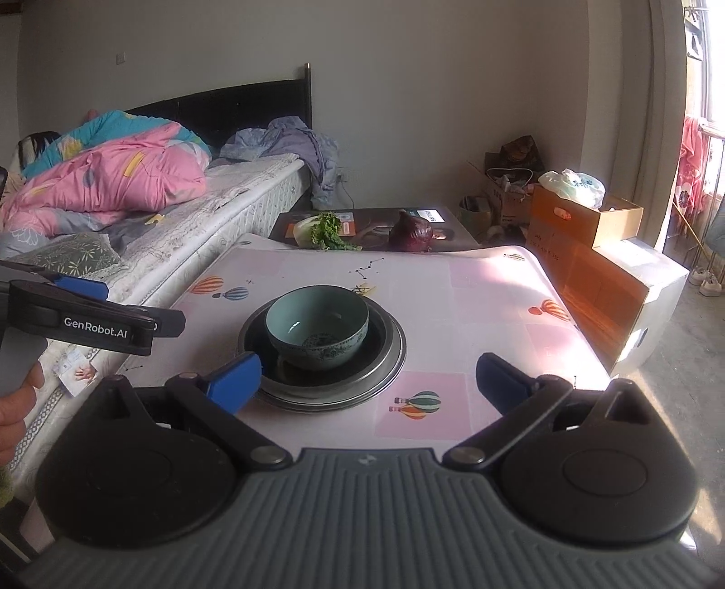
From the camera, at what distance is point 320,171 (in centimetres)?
161.5

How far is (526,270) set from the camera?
619mm

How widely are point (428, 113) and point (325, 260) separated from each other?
150.3 centimetres

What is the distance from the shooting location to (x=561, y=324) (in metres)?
0.458

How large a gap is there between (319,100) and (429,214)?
47.29 inches

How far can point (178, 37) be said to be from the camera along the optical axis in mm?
1523

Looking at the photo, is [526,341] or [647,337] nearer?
[526,341]

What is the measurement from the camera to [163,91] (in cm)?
170.0

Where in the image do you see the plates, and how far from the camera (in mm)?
(385, 358), 339 mm

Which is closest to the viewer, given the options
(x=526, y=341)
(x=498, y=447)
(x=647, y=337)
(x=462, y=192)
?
(x=498, y=447)

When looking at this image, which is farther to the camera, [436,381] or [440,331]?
[440,331]

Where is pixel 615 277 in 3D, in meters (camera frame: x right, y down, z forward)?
(0.727, 0.000, 0.796)

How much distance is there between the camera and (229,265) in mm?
627

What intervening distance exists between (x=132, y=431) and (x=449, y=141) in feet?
6.652

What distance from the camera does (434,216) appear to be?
995 mm

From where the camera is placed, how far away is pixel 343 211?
1.033m

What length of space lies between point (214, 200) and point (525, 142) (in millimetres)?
1620

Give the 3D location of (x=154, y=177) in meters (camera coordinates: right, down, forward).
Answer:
(-0.587, -0.275, 0.774)
